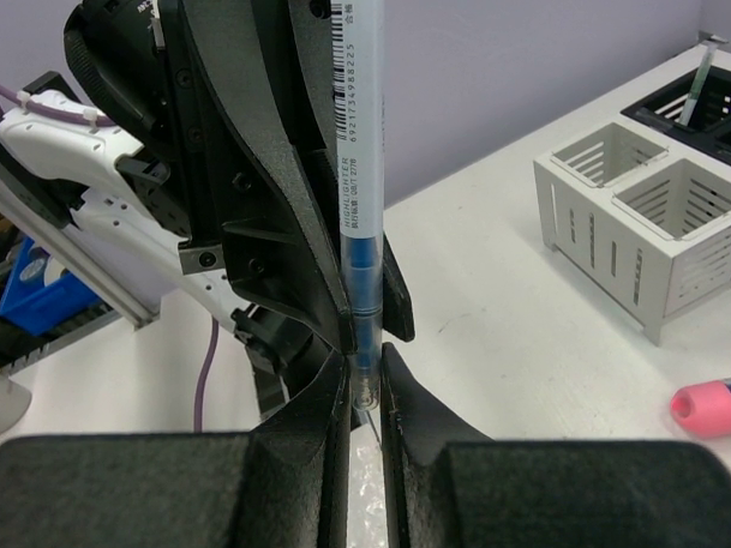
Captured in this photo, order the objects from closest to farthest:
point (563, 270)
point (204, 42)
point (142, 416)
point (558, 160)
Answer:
1. point (204, 42)
2. point (558, 160)
3. point (563, 270)
4. point (142, 416)

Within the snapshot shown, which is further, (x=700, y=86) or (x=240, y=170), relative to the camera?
(x=700, y=86)

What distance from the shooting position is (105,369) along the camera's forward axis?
73.2cm

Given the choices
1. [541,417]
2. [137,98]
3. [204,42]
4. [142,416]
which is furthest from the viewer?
[142,416]

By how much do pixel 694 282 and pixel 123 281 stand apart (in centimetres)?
74.8

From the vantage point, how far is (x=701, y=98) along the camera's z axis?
50.0 centimetres

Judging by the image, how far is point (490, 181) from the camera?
70.6 centimetres

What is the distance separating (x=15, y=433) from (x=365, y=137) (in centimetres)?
85.5

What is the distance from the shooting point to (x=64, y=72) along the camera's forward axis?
56.3cm

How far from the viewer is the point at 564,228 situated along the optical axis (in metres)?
0.513

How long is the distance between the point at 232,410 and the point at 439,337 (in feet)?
0.899

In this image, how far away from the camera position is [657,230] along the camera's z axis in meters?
0.381

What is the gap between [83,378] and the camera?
73.9 centimetres

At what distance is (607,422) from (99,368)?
0.714m

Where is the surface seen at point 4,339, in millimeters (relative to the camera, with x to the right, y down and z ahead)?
(-1146, 209, 1487)

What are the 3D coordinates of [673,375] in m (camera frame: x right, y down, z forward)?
(0.286, 0.094, 0.427)

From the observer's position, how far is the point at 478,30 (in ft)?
2.224

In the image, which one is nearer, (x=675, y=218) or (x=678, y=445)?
(x=678, y=445)

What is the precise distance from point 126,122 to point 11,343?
64.93 inches

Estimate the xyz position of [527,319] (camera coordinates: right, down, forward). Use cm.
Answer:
(18.1, 5.1, 52.4)

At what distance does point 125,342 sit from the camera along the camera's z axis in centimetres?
75.8

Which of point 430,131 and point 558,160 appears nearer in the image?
point 558,160

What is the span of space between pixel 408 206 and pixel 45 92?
1.579ft
